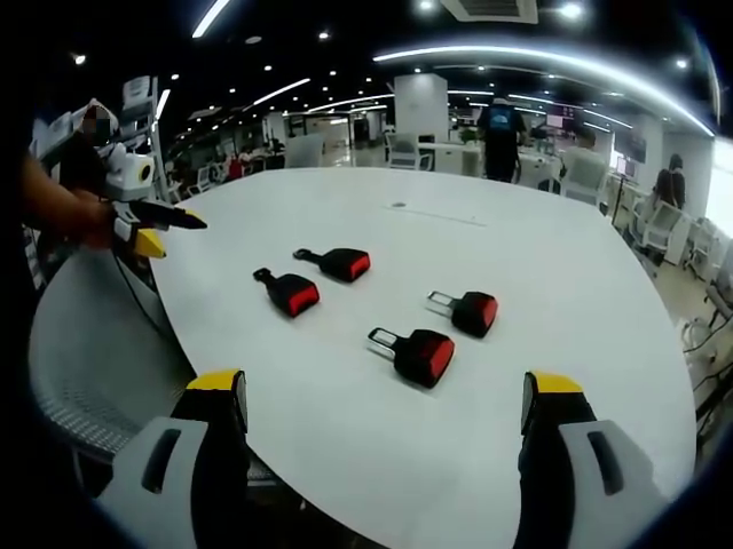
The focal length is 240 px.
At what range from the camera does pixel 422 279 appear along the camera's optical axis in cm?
35.5

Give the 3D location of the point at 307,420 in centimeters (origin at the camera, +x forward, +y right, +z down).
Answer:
(18.1, -5.8, 13.0)

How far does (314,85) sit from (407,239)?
20.981 feet

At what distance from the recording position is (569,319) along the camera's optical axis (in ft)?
0.814

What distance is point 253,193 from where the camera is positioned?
1.039 metres

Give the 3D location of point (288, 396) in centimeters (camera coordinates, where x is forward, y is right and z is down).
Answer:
(20.1, -8.2, 11.9)

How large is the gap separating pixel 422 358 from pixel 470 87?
19.439 feet

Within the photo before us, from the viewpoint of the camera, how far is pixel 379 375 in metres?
0.221

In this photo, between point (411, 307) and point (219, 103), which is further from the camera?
point (219, 103)

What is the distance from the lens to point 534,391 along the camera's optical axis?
77 millimetres

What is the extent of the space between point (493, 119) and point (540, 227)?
2.365 meters

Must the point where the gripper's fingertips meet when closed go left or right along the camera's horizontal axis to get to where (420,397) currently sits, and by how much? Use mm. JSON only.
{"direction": "right", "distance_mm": 39}

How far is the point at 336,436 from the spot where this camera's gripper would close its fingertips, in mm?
93

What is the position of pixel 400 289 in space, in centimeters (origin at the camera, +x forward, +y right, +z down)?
(33.7, 3.7, 2.4)

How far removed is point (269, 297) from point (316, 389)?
0.582ft

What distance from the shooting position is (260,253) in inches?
18.42

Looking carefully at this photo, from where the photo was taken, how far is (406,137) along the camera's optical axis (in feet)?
8.915

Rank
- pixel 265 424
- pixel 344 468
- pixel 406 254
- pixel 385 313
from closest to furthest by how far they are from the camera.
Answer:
pixel 344 468 < pixel 265 424 < pixel 385 313 < pixel 406 254

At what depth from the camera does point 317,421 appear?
7.10 inches

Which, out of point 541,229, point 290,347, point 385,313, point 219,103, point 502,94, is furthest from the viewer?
point 219,103

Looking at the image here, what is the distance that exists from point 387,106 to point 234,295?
19.369 ft

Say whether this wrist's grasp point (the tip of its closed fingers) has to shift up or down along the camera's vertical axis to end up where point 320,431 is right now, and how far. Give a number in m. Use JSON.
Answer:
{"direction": "down", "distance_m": 0.074}

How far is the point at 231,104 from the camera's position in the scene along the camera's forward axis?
4220 millimetres

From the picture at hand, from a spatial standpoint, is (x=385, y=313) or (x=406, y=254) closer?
(x=385, y=313)

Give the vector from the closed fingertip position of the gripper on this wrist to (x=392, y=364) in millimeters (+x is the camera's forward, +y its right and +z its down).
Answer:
(106, 15, 30)

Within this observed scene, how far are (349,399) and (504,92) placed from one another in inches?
233.34
